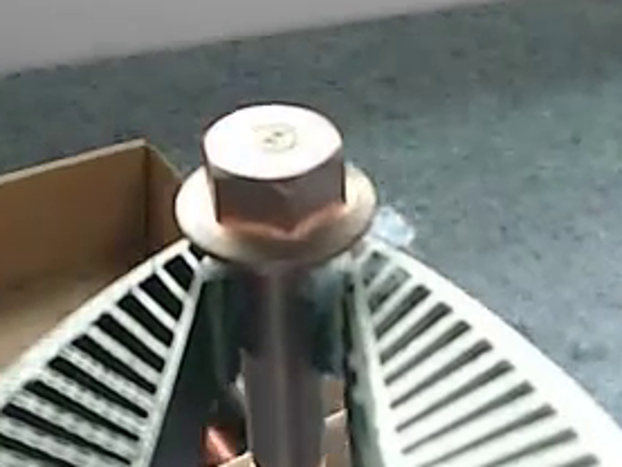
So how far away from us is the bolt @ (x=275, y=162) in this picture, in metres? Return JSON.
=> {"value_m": 0.11}
